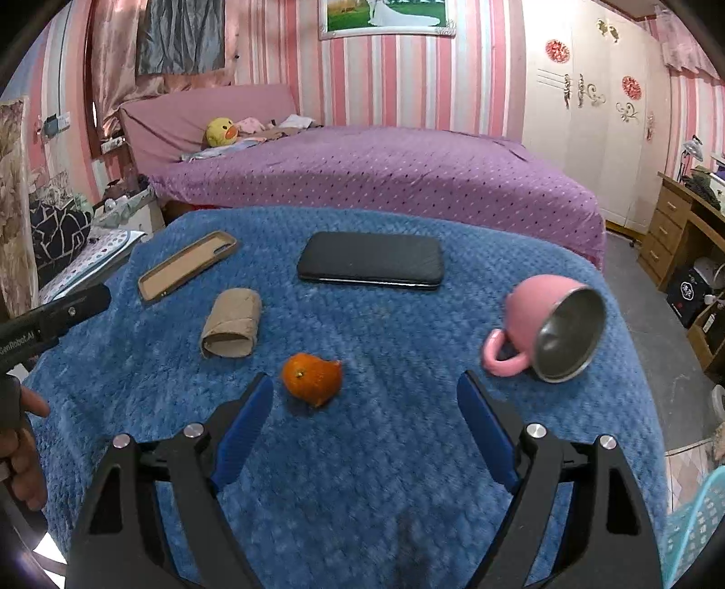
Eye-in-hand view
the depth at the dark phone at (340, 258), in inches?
Estimated at 11.7 in.

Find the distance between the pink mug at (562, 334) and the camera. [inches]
Approximately 7.5 in.

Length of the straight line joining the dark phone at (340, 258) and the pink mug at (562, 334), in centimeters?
I'd say 23.0 cm.

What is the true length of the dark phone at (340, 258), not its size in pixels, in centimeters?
It's 15.4 cm long.

